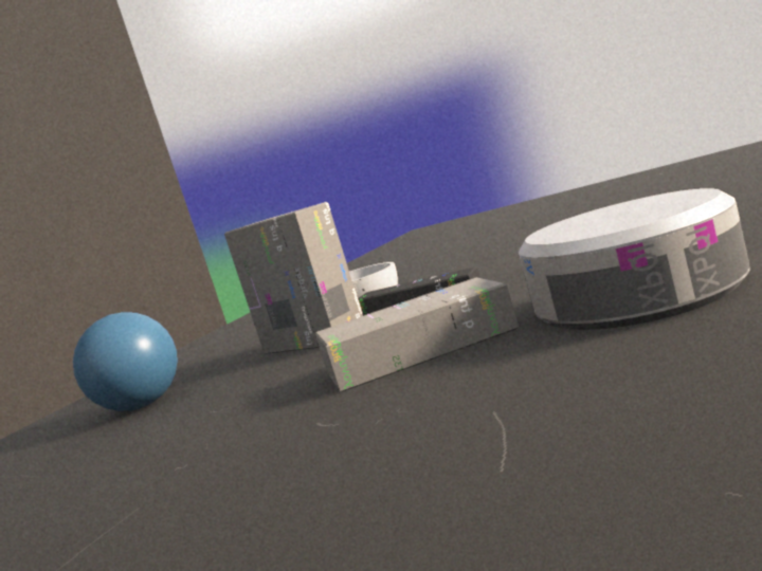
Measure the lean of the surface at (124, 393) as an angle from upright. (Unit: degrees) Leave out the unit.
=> 29
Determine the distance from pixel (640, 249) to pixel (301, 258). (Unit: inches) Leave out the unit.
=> 7.1
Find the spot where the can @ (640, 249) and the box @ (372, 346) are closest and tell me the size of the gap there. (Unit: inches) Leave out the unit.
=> 0.3
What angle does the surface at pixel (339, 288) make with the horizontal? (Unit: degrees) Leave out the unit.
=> 90
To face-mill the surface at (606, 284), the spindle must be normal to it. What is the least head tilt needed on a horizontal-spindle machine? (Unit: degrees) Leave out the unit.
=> 0
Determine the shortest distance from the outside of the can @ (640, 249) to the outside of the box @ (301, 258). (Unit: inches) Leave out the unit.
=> 4.4
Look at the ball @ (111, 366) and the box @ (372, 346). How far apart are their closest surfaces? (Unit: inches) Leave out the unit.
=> 3.5
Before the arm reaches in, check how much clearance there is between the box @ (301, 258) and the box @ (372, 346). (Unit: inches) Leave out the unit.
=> 2.1
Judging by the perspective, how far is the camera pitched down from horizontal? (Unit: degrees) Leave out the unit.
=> 8
